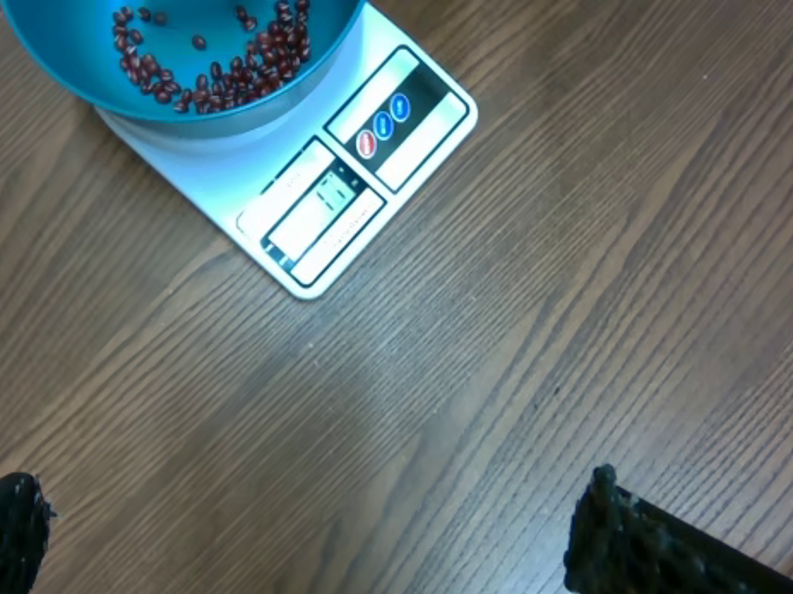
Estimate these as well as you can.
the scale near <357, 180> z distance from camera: 31.3 cm
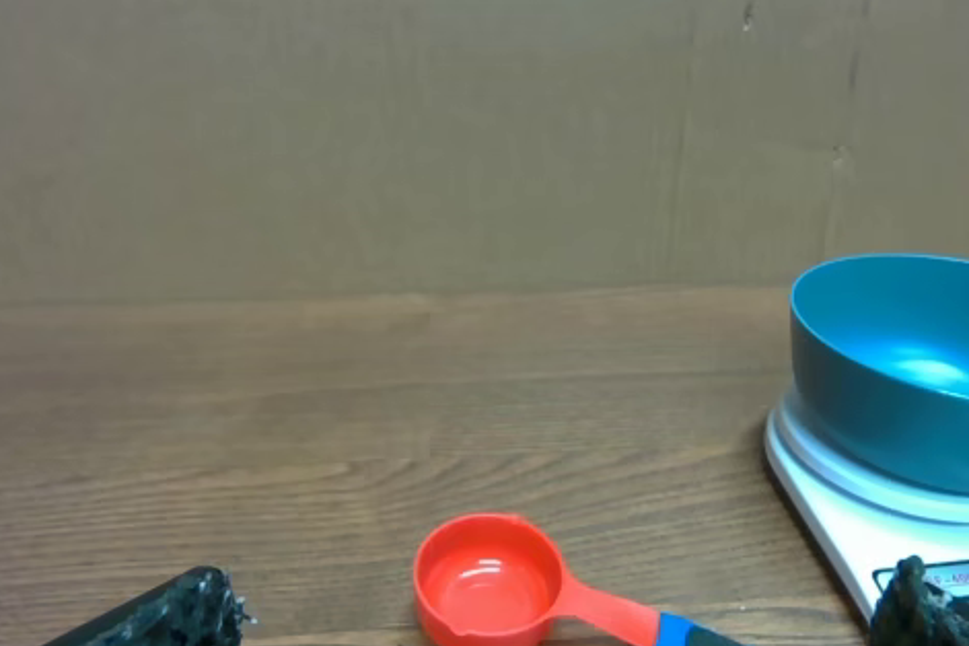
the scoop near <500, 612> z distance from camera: 28.8 cm
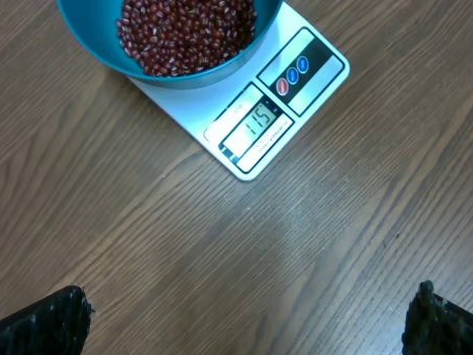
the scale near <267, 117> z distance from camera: 31.2 cm
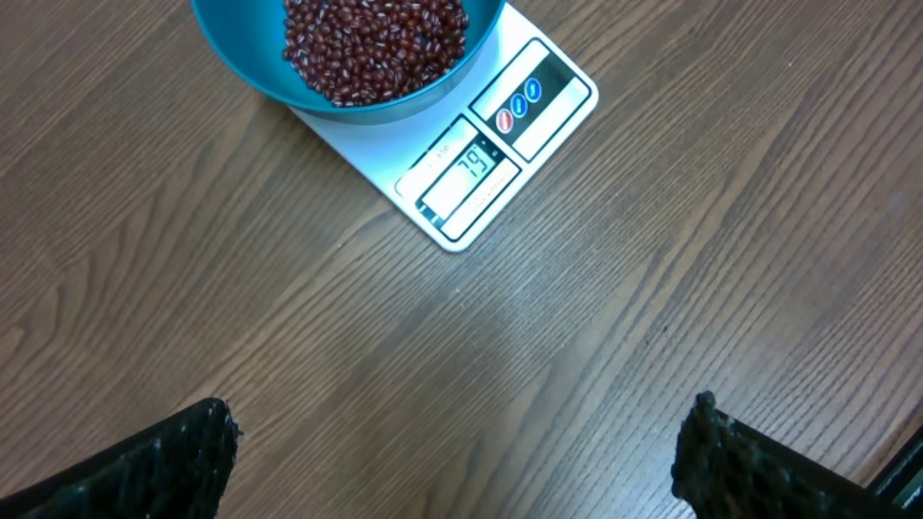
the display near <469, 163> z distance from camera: 31.2 cm
